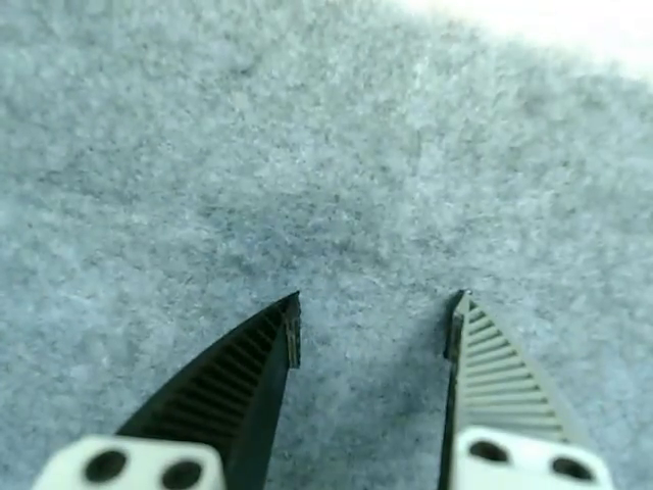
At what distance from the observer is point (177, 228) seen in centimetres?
11.1

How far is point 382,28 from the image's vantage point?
0.095 meters

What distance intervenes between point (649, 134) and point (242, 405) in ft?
0.340

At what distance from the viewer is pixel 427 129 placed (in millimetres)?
102

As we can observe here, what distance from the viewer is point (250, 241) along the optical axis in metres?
0.112

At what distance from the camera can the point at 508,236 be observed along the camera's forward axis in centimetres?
11.0

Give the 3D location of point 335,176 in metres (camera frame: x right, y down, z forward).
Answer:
(0.002, -0.016, 0.106)

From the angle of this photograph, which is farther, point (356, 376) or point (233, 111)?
point (356, 376)

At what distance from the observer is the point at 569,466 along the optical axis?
0.069 m

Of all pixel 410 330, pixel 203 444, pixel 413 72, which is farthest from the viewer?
pixel 410 330

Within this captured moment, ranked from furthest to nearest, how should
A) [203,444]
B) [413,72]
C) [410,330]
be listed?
[410,330] > [413,72] > [203,444]

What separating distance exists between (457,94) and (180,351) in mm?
93

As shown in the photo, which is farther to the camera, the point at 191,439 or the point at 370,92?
the point at 370,92

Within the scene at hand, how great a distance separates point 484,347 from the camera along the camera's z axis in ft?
0.324

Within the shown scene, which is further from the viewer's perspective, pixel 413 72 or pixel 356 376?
pixel 356 376

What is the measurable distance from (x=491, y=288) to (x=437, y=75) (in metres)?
0.053

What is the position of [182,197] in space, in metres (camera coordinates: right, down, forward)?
(-0.034, -0.011, 0.108)

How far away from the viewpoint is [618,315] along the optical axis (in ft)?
0.385

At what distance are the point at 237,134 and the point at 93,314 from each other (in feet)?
0.201

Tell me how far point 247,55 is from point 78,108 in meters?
0.039

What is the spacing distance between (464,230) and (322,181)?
36 mm

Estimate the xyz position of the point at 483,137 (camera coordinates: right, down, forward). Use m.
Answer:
(0.035, -0.024, 0.102)

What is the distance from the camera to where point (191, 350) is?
0.403 ft
